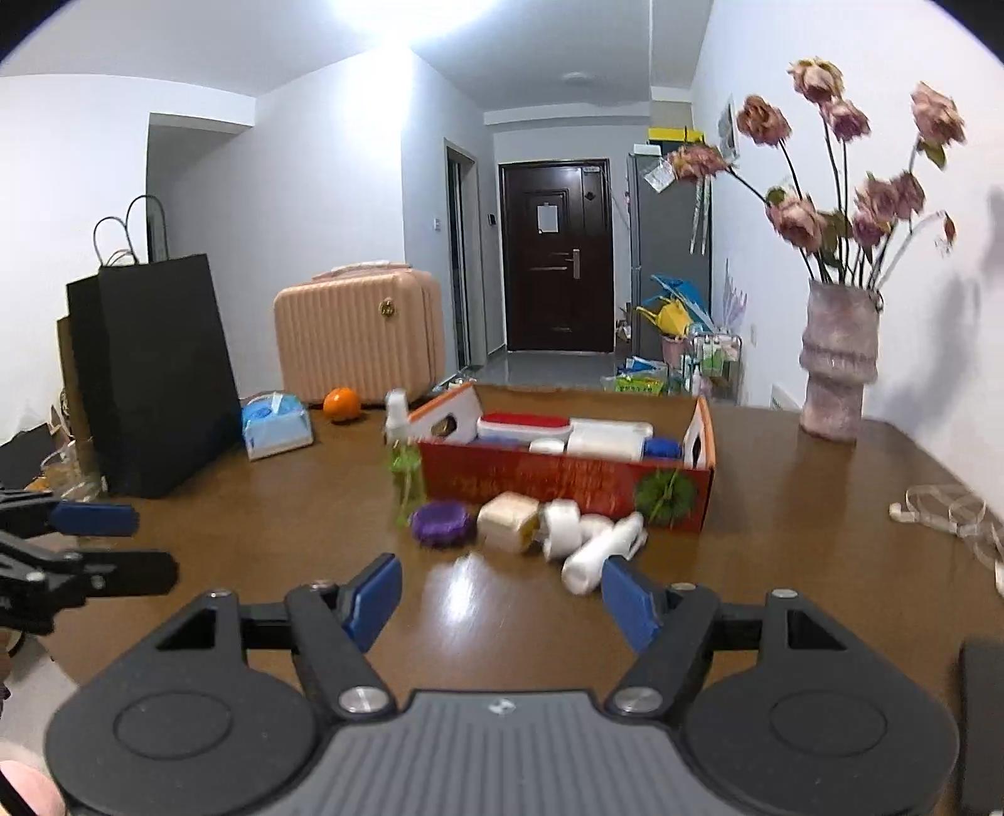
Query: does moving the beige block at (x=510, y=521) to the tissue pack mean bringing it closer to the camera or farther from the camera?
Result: Farther
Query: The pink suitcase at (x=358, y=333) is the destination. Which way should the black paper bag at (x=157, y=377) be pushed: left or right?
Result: Right
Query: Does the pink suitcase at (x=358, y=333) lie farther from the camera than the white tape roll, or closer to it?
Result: Farther
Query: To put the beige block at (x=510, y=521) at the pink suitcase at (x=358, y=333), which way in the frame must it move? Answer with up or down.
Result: Up
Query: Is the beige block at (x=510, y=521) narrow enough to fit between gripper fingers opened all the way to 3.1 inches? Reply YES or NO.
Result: YES
